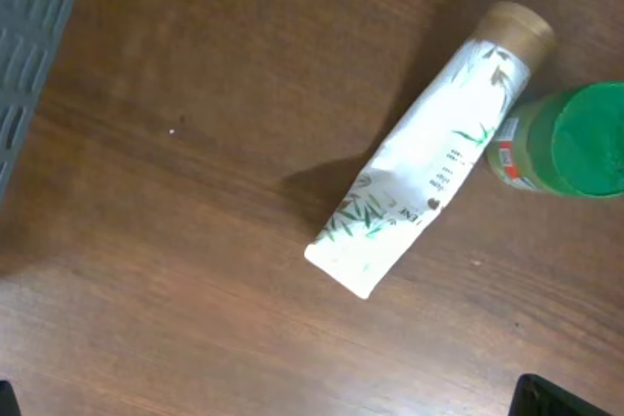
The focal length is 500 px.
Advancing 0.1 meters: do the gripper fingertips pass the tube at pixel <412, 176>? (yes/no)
No.
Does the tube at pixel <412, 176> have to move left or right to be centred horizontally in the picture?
Left.
